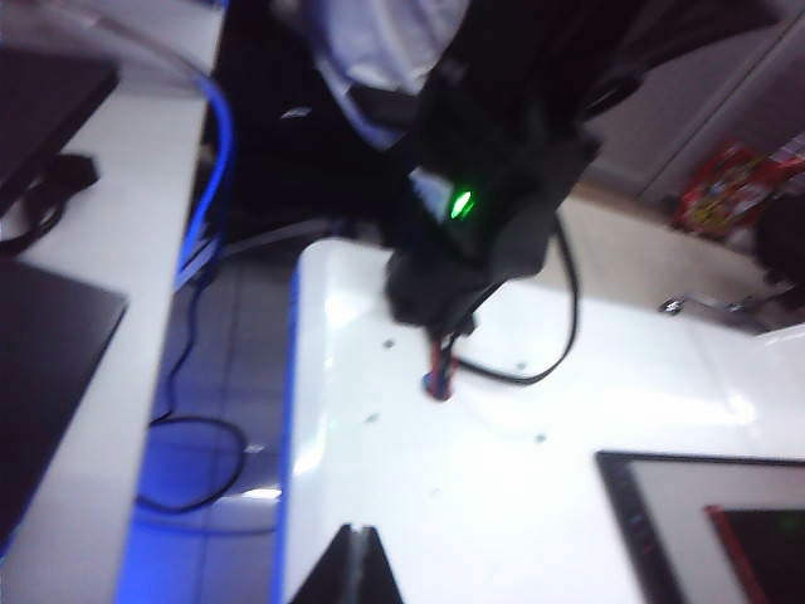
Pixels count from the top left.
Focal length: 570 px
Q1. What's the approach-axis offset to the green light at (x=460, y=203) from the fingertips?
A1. 7.5 in more.

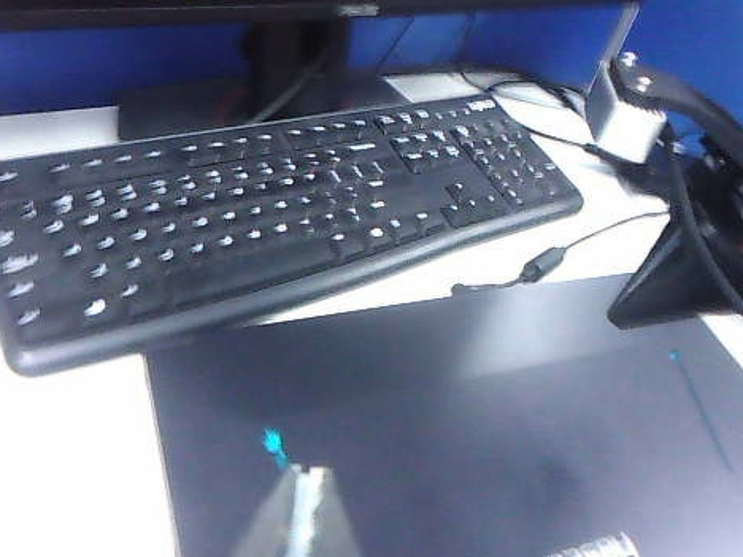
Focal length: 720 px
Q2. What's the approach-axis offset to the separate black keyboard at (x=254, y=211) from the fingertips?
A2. 13.1 in more.

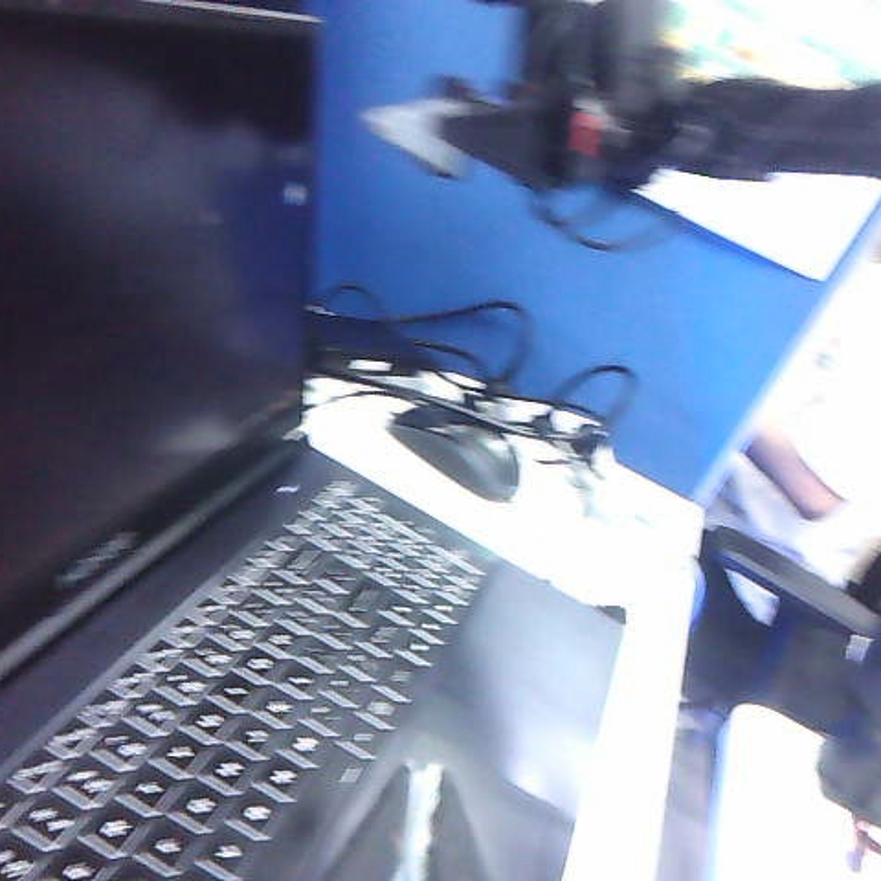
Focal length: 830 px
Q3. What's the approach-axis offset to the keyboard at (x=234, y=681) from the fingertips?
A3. 7.5 in more.

